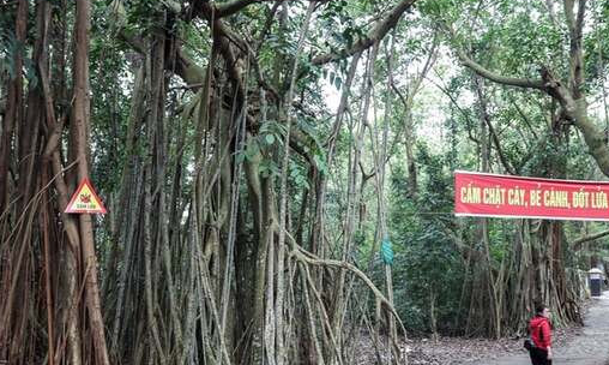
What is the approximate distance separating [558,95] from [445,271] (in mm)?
4366

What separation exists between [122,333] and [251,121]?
2147 millimetres

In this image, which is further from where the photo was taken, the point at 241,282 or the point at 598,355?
the point at 598,355

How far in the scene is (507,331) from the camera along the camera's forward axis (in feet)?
35.3

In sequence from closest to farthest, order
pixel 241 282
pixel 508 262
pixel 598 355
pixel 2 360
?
pixel 2 360 → pixel 241 282 → pixel 598 355 → pixel 508 262

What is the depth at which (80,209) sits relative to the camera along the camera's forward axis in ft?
14.1

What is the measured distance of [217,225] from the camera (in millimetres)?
5351

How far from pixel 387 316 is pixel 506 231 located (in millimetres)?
6775

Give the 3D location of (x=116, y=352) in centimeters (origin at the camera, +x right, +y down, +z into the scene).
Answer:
(-148, 134, 496)

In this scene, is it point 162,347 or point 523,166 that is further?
point 523,166

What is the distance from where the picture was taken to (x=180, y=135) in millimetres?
5709

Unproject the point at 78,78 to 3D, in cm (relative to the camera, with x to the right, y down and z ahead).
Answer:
(-161, -74, 451)

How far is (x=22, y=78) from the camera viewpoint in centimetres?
477

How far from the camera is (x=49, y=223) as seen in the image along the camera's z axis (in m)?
4.51

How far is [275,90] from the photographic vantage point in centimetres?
560

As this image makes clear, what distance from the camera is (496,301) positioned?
35.2ft

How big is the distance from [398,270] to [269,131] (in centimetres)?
809

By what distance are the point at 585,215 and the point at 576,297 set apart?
27.0ft

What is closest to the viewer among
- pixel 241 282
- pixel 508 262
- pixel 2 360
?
pixel 2 360

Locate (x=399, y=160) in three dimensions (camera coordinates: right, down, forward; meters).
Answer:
(2.29, -0.53, 14.71)

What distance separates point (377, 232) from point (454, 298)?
6.34 metres

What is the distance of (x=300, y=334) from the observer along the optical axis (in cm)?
546

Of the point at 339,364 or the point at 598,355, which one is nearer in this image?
the point at 339,364
